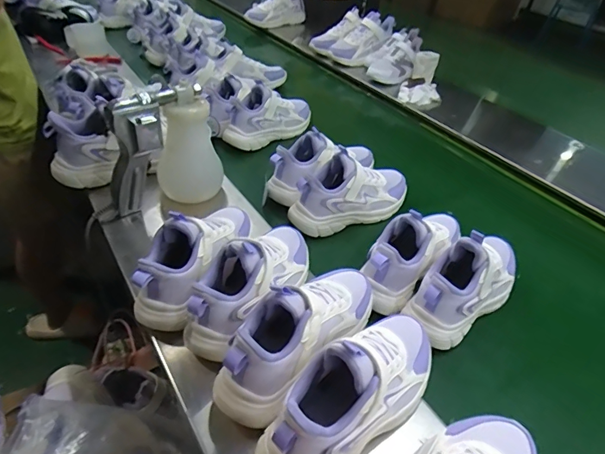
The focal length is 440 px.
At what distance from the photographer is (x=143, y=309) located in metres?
0.517

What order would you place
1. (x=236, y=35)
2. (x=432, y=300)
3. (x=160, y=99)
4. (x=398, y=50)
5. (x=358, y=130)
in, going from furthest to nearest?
(x=236, y=35), (x=358, y=130), (x=398, y=50), (x=160, y=99), (x=432, y=300)

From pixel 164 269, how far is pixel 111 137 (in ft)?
1.124

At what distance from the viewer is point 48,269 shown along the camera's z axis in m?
1.452

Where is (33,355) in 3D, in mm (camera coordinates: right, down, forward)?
(-777, 370, 1260)

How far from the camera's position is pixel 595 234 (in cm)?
77.4

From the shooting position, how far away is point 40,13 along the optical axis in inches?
47.85

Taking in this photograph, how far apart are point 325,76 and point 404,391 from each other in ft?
3.680

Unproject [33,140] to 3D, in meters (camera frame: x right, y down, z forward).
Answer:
(-0.637, -0.204, 1.031)

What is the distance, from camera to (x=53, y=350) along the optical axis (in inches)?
50.69

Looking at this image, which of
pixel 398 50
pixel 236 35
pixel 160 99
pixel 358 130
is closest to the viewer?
pixel 160 99

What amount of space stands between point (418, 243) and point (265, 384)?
0.297 meters

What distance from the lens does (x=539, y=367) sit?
1.880 feet

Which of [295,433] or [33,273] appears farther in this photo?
[33,273]

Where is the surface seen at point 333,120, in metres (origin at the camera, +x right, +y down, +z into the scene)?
(0.097, -0.337, 1.380)

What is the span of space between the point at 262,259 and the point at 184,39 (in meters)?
0.931

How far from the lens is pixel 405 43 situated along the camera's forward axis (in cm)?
122.7

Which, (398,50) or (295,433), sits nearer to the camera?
(295,433)

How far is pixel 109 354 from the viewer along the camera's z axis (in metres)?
1.164

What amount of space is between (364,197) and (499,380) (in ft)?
1.126

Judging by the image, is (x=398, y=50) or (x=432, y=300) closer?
(x=432, y=300)

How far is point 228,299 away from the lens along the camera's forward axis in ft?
1.568

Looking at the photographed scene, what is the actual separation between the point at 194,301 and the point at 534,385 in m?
0.439
